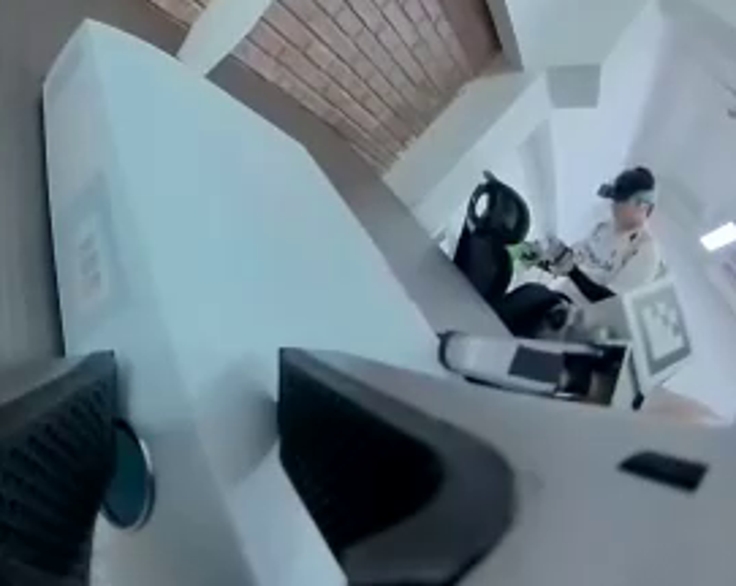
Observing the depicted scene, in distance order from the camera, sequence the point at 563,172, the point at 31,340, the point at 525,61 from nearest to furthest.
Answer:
the point at 31,340 < the point at 525,61 < the point at 563,172

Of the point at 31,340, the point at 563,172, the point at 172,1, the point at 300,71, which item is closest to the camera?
the point at 31,340

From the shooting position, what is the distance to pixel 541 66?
1.53 meters

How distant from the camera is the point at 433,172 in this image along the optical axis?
171.0cm

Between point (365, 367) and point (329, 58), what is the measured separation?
115.7cm

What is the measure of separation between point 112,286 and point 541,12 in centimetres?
169.7

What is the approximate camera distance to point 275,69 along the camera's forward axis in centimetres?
95.5

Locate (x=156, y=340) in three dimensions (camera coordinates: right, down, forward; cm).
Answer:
(-5.2, 1.5, 9.9)

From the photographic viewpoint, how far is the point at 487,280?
1.39 m

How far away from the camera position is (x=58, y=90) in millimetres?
126

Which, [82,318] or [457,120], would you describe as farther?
[457,120]

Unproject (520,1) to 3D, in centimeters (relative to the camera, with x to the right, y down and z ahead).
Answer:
(56.9, -87.0, 117.2)

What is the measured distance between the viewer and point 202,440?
9.6 centimetres

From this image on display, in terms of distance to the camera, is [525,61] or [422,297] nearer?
[422,297]

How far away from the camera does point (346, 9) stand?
0.93m

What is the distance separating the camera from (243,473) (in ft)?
0.33

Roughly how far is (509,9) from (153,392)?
1.49m

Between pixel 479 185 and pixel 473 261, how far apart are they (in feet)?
0.82

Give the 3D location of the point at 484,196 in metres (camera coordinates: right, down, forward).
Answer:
(0.385, -0.291, 1.380)

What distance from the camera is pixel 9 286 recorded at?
0.376 feet

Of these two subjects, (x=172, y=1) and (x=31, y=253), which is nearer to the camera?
(x=31, y=253)

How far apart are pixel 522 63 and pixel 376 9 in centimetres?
76.5

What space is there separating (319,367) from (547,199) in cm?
396.5
